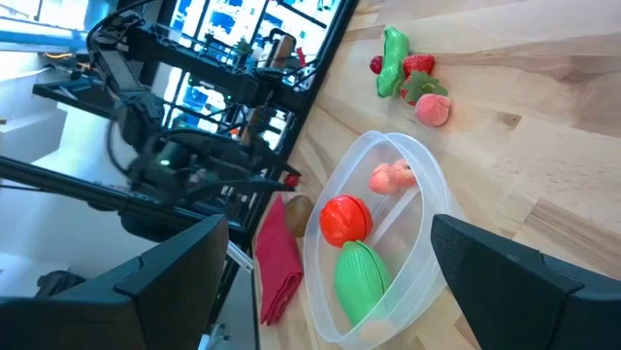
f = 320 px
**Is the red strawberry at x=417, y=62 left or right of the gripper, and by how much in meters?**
0.103 m to the right

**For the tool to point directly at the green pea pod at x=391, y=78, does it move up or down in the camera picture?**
up

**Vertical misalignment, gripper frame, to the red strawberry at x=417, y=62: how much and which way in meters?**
0.047 m up

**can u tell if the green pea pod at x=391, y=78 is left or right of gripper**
right

